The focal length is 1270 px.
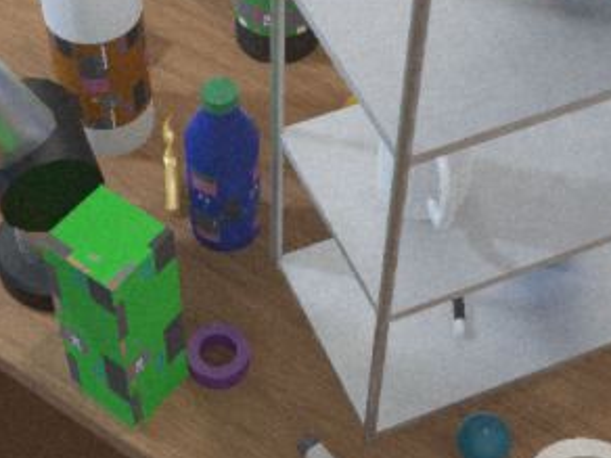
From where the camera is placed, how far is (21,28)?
1.32 m

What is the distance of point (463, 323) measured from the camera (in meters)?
1.09

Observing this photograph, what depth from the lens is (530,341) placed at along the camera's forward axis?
109.2cm

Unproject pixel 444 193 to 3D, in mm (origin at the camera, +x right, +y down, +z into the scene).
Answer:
(94, -25, 873)

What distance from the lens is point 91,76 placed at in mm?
1123

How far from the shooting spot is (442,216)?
88.7 cm

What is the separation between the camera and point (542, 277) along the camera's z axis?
44.55 inches

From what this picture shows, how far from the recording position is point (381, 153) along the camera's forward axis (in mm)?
926

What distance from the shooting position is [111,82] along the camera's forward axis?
1.14 metres
